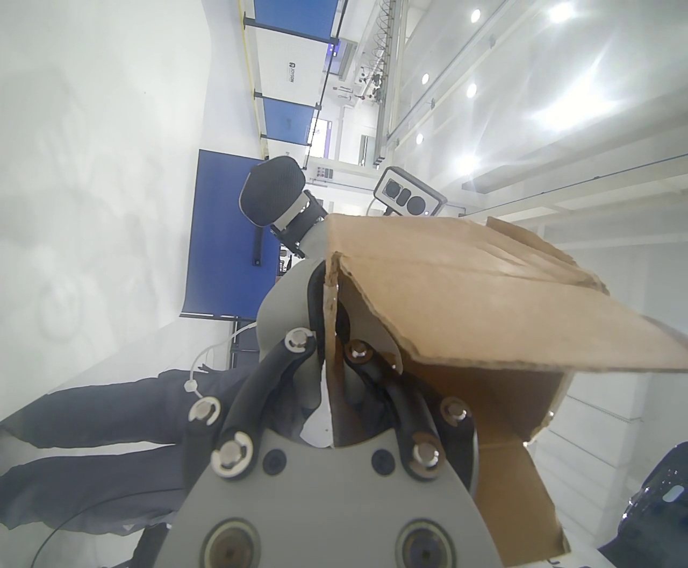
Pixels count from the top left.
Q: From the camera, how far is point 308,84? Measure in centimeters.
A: Maybe 371 centimeters.
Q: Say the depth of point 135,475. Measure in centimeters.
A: It's 58 centimeters away.
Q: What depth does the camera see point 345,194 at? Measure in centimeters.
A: Roughly 594 centimeters.
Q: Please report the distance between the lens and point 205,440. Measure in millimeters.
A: It's about 67 millimeters away.
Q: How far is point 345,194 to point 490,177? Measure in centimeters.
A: About 299 centimeters, straight-line.
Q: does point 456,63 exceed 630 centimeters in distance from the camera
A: no
